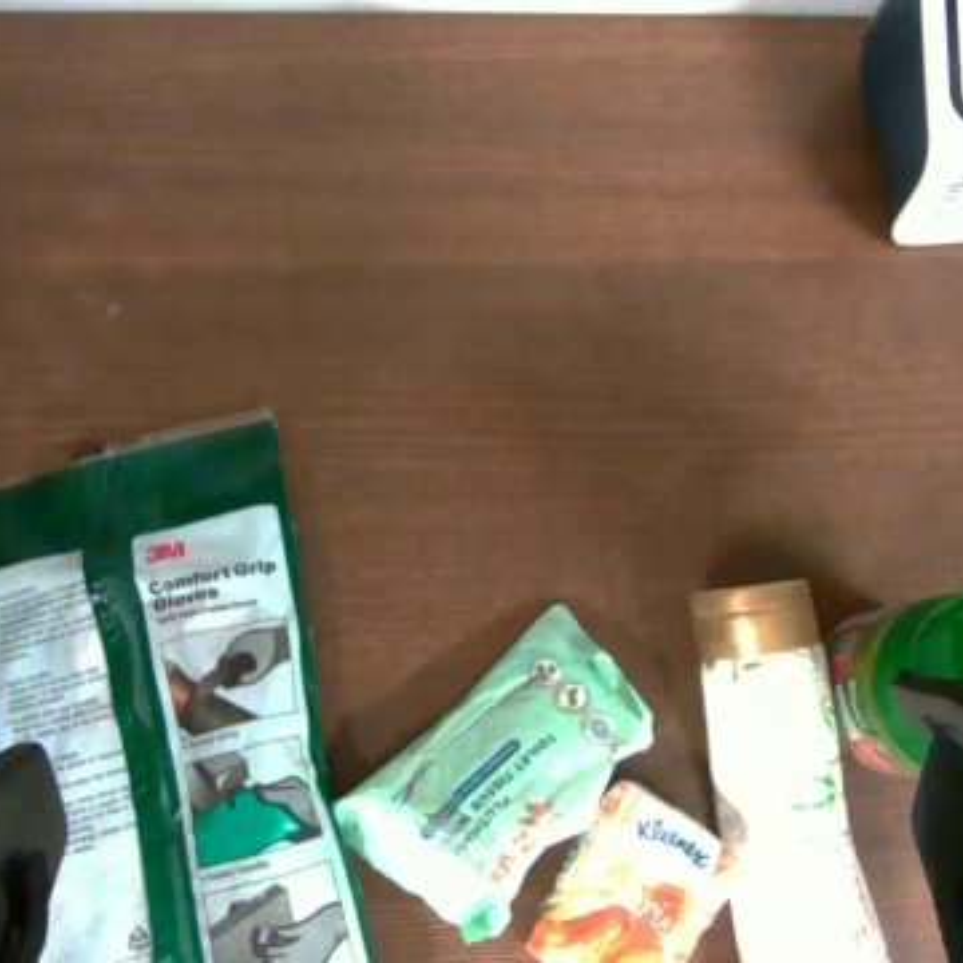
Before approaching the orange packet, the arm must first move 2.2 inches right and 8.2 inches down.
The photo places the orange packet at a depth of 12.9 inches.
